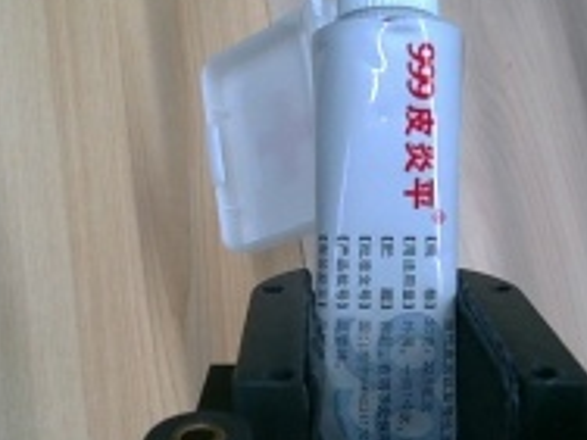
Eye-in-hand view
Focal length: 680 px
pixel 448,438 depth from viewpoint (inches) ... 3.3
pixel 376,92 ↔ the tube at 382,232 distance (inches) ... 0.7
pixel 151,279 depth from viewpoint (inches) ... 10.6
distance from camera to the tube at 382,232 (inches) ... 3.5
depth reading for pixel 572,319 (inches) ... 11.9
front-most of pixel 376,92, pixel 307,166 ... pixel 376,92
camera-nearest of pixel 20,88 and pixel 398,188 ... pixel 398,188
